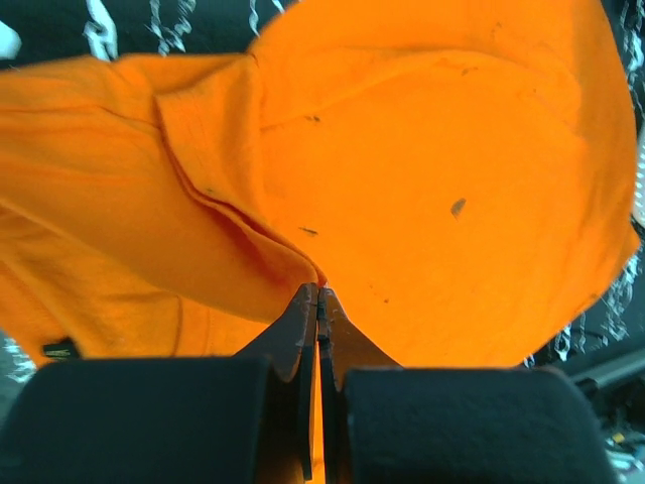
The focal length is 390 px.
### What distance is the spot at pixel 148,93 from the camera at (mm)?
221 mm

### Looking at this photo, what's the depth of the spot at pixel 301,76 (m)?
0.260 m

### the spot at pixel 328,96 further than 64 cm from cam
no

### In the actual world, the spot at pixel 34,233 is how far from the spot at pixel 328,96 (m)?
0.196 m

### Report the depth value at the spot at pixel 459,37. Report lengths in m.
0.322 m

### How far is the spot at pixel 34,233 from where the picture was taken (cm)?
20.8 cm

